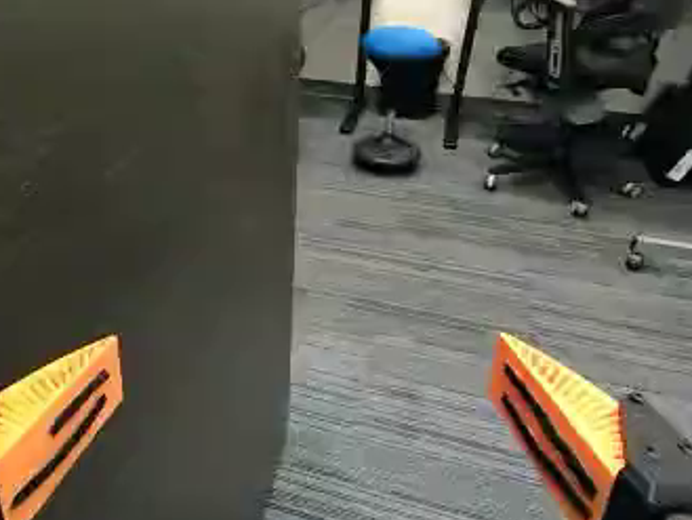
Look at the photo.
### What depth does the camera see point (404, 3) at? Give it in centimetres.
The depth is 275.4 cm.

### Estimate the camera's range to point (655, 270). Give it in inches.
It's 72.6 in away.

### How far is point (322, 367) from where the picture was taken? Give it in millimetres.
1349 mm from the camera.

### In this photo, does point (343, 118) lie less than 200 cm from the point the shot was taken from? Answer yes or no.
no

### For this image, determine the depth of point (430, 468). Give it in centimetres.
About 114.8 cm from the camera.

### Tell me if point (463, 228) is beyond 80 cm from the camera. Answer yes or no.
yes

